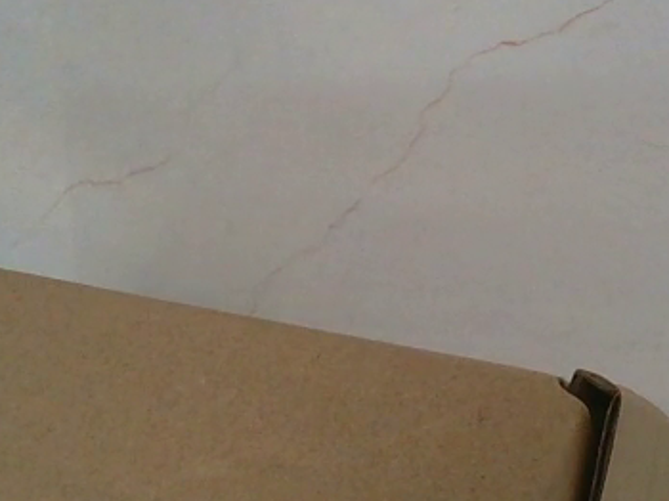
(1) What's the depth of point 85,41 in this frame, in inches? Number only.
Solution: 19
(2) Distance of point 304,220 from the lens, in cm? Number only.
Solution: 35
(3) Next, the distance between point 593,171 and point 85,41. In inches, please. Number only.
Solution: 13
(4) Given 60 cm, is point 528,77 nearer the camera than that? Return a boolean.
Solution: True
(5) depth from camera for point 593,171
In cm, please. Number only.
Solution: 28
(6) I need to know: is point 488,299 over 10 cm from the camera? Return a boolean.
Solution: True
